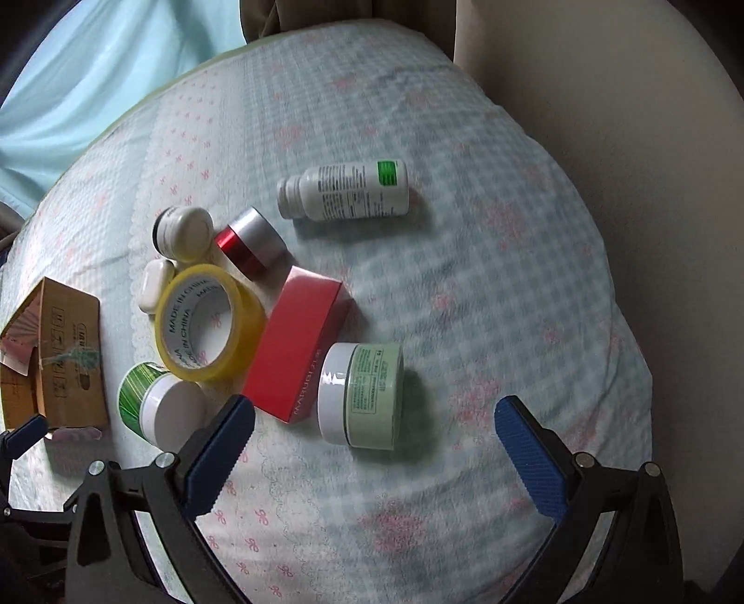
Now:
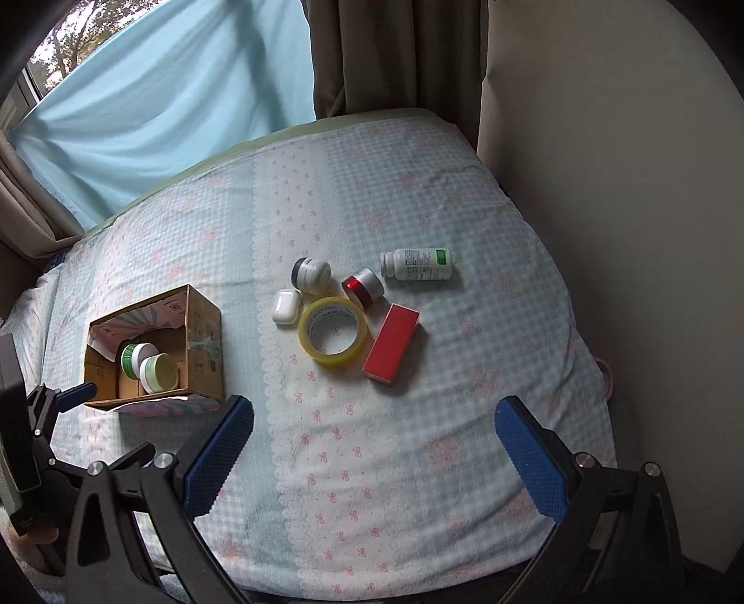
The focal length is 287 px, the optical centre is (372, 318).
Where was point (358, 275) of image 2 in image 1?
[237, 223]
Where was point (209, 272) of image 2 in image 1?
[93, 249]
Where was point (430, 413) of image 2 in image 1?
[373, 468]
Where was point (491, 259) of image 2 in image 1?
[481, 183]
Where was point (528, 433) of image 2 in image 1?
on the gripper
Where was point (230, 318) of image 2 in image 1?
[107, 309]
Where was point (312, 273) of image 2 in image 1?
[173, 228]
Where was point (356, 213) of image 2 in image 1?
[263, 132]
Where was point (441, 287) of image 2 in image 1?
[393, 230]
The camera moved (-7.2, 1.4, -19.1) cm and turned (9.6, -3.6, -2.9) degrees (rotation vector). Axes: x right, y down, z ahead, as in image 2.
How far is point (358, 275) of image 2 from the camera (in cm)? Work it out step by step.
In image 1: (237, 223)
Lens distortion: too large to triangulate
Estimated depth ≈ 40.3 cm
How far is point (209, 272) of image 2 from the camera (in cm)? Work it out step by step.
In image 1: (93, 249)
Lens distortion: too large to triangulate
Estimated depth ≈ 48.4 cm
